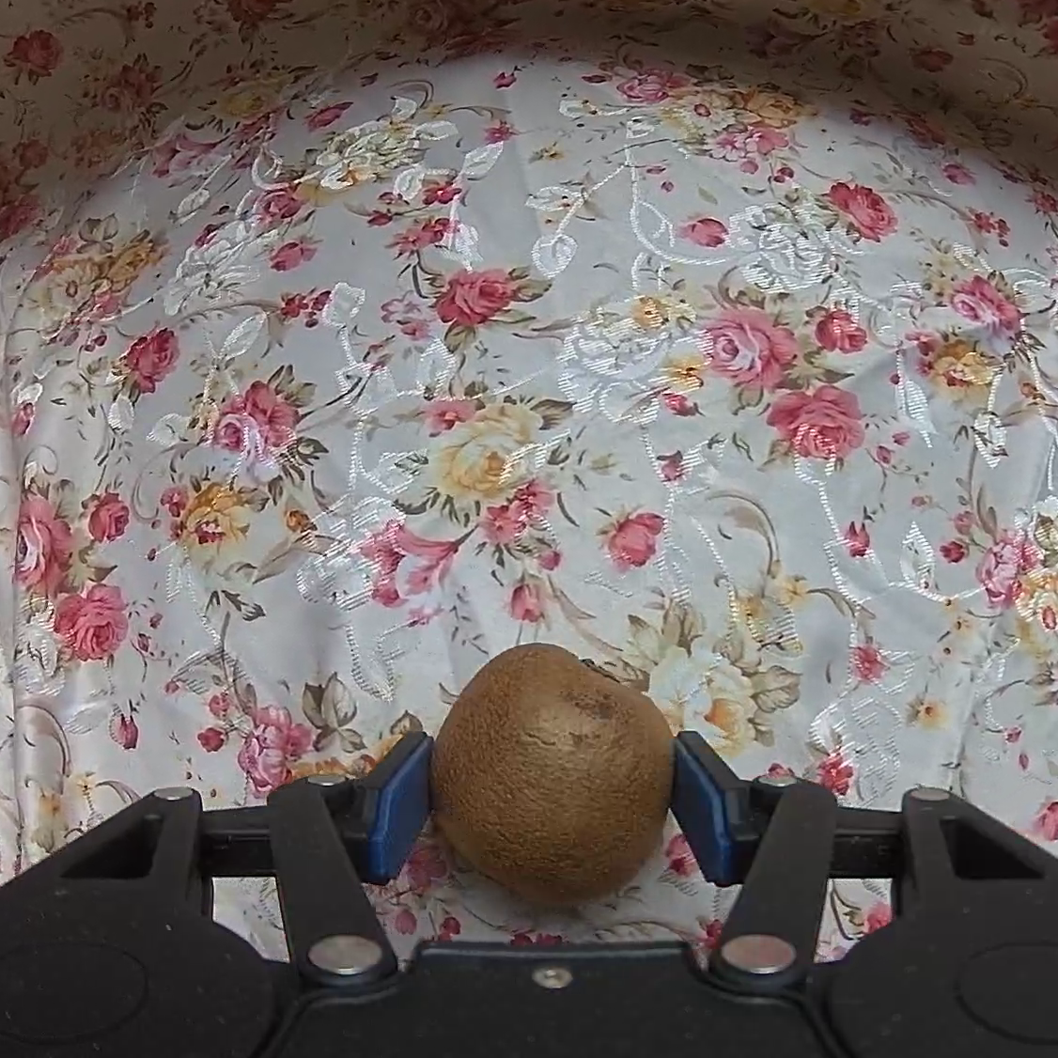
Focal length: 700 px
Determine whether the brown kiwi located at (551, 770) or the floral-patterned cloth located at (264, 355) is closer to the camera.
The brown kiwi.
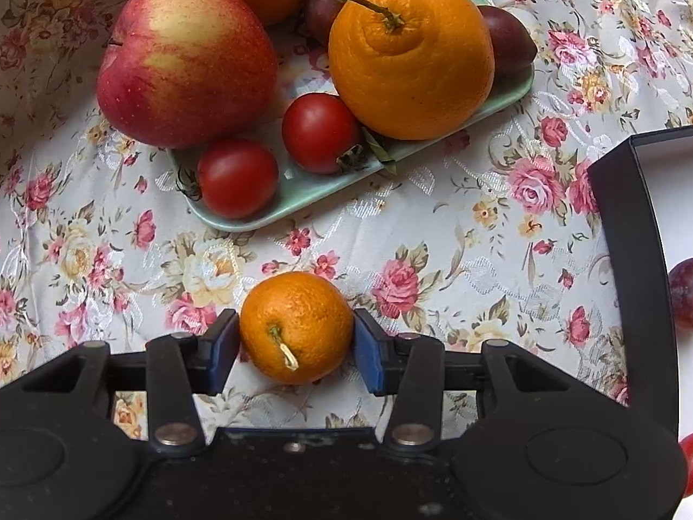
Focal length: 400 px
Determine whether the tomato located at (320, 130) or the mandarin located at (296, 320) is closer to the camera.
The mandarin.
